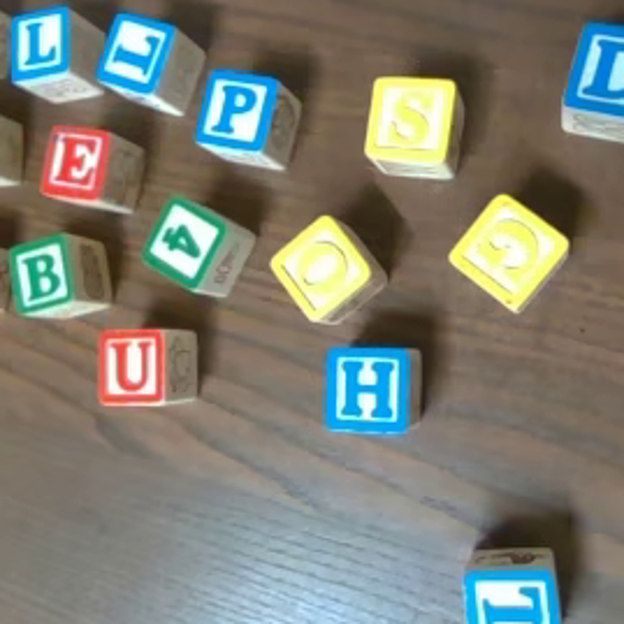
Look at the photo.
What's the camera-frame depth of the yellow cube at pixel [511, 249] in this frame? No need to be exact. 10 inches
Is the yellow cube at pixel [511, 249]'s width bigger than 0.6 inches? yep
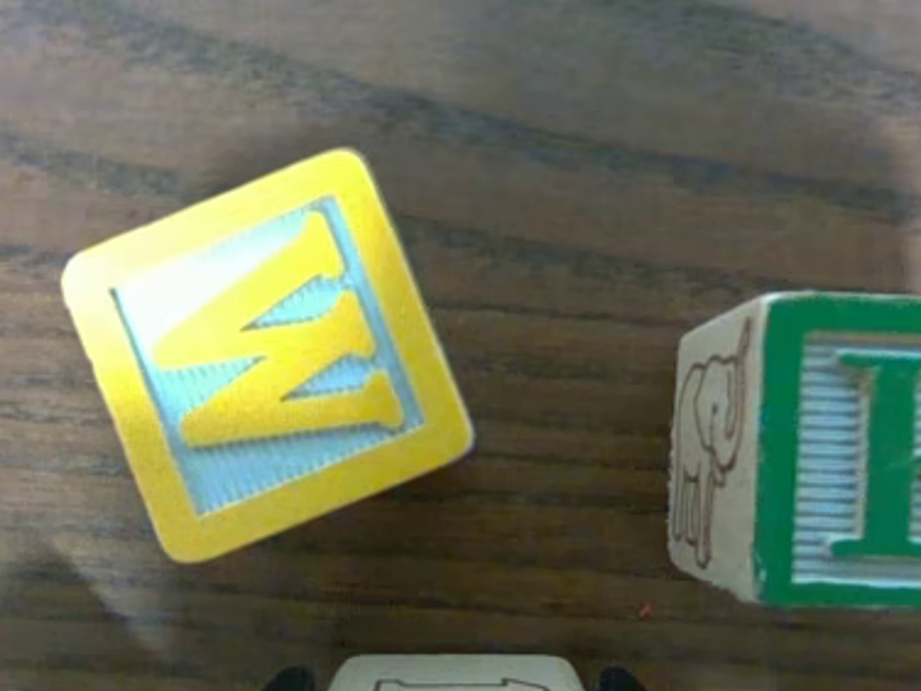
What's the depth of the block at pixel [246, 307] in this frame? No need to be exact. 3 inches
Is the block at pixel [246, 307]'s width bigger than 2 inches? nope
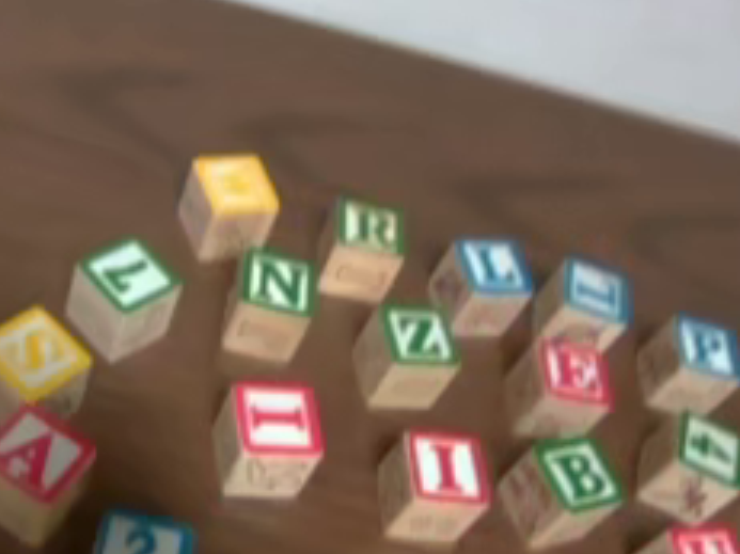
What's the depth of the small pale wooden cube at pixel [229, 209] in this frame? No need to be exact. 17 inches
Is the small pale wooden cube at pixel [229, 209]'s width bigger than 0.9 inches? yep
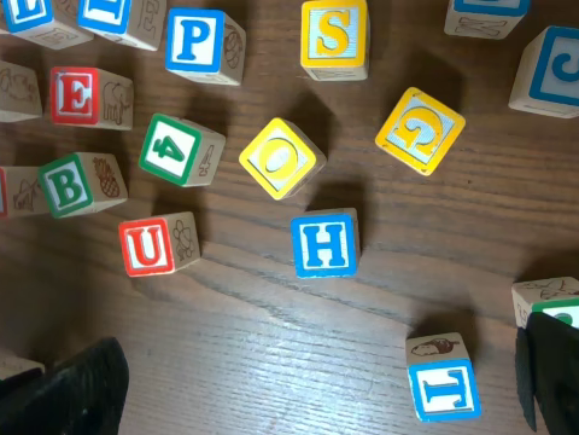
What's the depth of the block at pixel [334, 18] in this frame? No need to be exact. 7 inches
